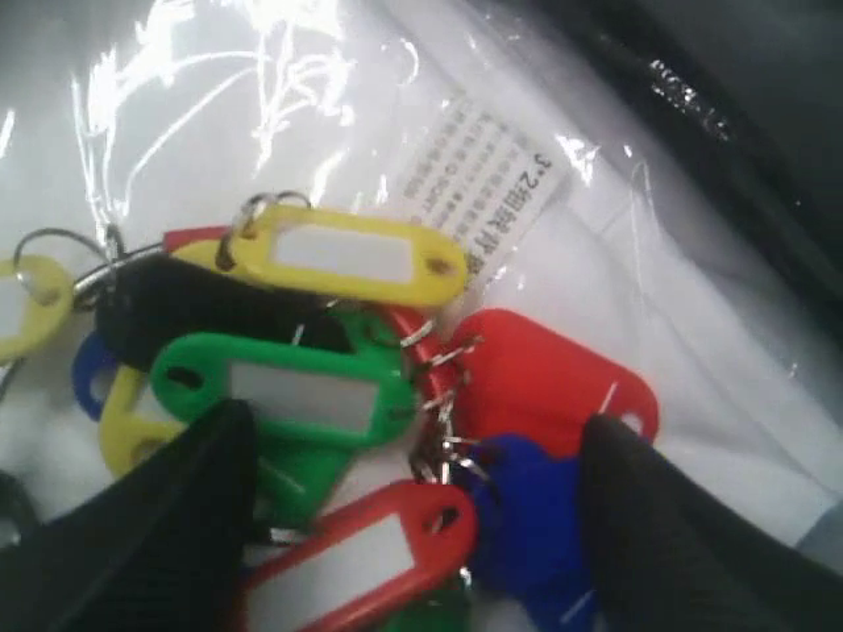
From the viewpoint of this photo, the white paper label at pixel x=376, y=556 is 11 centimeters away.
